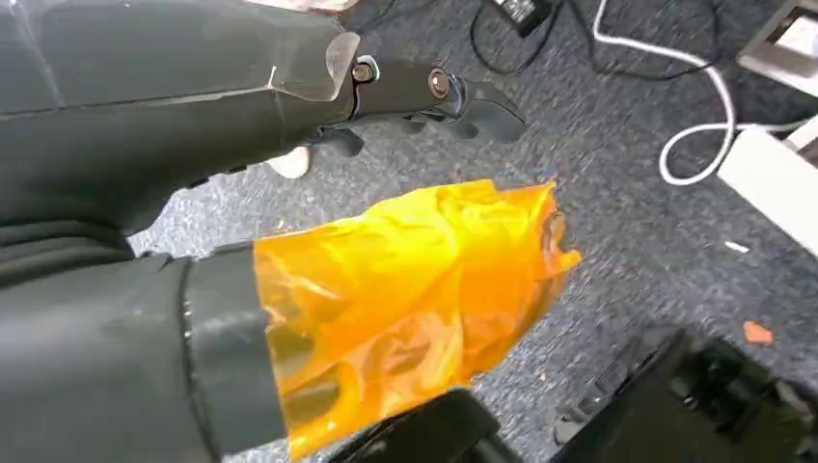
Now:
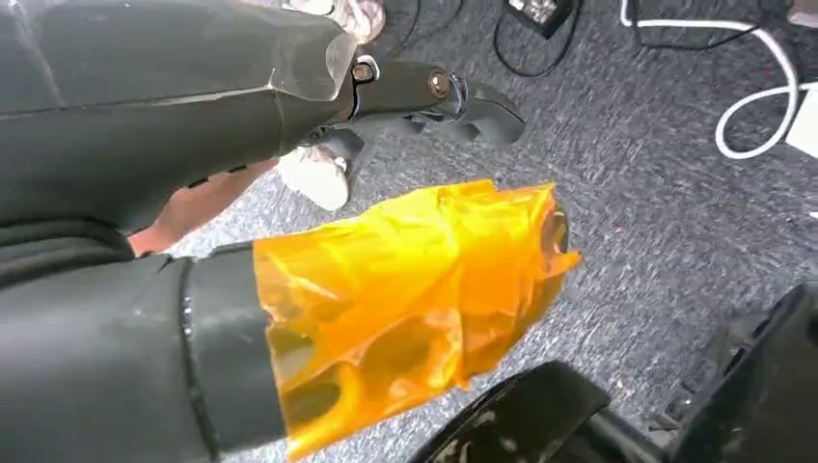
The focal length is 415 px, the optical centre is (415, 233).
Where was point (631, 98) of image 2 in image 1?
[591, 111]
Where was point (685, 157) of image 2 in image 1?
[630, 175]
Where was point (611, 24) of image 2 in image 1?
[583, 34]
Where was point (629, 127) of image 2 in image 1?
[585, 139]
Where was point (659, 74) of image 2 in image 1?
[619, 92]
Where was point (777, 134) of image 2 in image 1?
[710, 166]
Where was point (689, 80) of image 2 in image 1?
[644, 102]
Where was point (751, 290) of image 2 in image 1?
[667, 305]
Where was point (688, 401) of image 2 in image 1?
[597, 399]
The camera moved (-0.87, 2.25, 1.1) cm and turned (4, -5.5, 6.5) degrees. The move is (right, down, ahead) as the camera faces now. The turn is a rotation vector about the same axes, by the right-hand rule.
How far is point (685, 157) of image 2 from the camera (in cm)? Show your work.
Same point in image 1: (630, 175)
Lens distortion: small
Without the rotation = (630, 175) rotated by (-4, 5.5, -6.5) degrees = (674, 175)
Disparity in y = 175 − 157 = 18 px
Pixels from centre = 175 − 233 = -58 px
Depth = (focal length × move down − pixels from centre × move ahead) / disparity = (415 × 2.25 − (-58) × 1.1) / 18 = (933.75 − (-63.8)) / 18 = 997.55 / 18 = 55.4 cm
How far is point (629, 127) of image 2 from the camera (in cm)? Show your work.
Same point in image 1: (585, 139)
Lens distortion: small
Without the rotation = (585, 139) rotated by (-4, 5.5, -6.5) degrees = (620, 144)
Disparity in y = 144 − 127 = 17 px
Pixels from centre = 144 − 233 = -89 px
Depth = (focal length × move down − pixels from centre × move ahead) / disparity = (415 × 2.25 − (-89) × 1.1) / 17 = (933.75 − (-97.9)) / 17 = 1031.65 / 17 = 60.7 cm
